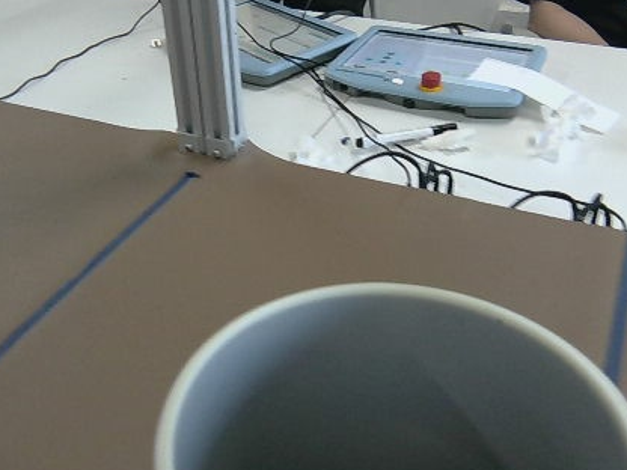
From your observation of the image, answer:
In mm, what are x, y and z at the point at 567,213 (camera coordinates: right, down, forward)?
(260, -23, 718)

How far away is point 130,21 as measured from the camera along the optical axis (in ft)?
4.369

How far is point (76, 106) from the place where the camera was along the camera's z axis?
104.3 cm

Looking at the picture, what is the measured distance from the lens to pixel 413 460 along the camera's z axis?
0.154m

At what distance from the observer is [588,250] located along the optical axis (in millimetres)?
573

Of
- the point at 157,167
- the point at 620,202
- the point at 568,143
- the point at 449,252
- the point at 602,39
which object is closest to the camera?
the point at 449,252

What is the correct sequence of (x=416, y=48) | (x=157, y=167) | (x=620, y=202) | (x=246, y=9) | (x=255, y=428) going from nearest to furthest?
(x=255, y=428), (x=157, y=167), (x=620, y=202), (x=416, y=48), (x=246, y=9)

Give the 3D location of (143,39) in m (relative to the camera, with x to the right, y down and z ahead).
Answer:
(-0.310, -0.357, 1.255)

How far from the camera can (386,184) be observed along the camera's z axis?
0.662 m

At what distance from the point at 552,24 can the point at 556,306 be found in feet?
3.712

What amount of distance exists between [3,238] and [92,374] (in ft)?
0.655

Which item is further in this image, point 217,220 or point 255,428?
point 217,220

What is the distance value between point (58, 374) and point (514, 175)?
1.914ft

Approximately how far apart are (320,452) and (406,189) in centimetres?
51.4

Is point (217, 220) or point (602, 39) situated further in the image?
point (602, 39)

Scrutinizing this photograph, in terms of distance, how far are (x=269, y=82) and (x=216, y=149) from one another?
0.400 metres

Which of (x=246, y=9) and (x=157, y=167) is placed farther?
(x=246, y=9)

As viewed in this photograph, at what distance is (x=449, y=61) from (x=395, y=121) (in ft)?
0.552

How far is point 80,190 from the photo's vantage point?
0.668 metres

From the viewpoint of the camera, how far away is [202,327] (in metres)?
0.513

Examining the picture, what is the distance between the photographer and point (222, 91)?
646mm

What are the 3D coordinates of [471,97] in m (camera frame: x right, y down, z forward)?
(0.217, -0.190, 0.956)

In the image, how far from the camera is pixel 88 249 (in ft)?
1.947
